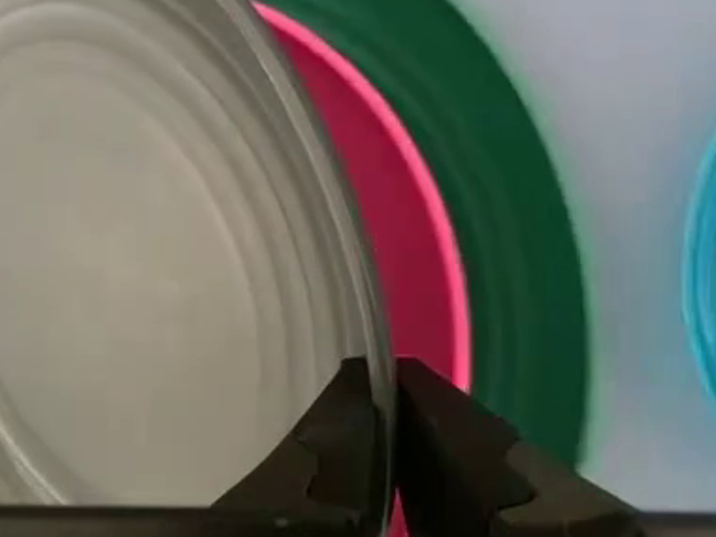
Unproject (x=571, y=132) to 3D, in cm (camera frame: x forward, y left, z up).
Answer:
(16.6, -5.7, 3.6)

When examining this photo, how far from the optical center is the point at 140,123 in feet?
0.415

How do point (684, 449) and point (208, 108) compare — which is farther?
point (684, 449)

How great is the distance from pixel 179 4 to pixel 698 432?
16.0 cm

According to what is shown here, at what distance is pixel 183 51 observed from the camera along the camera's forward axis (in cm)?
11.5

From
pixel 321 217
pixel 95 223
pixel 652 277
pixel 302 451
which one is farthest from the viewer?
pixel 652 277

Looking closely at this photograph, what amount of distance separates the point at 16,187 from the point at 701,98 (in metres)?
0.172

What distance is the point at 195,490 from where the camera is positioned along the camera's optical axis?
5.45 inches

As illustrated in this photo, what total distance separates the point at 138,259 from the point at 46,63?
0.155 ft

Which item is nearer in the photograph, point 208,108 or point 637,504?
point 208,108

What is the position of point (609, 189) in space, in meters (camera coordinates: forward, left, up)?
(0.164, -0.066, 0.021)

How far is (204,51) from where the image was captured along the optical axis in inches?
4.43

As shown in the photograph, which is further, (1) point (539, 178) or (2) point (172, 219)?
(1) point (539, 178)

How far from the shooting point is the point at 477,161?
0.170 metres

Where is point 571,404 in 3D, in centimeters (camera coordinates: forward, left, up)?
(16.8, -5.8, -3.7)

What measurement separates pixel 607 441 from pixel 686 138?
0.082 m

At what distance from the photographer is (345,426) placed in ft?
0.249

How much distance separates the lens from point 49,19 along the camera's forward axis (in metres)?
0.125

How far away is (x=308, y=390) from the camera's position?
126 millimetres

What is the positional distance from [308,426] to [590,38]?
138mm

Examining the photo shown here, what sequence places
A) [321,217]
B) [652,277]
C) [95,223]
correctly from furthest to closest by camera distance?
[652,277], [95,223], [321,217]

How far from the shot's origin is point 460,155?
6.72 inches
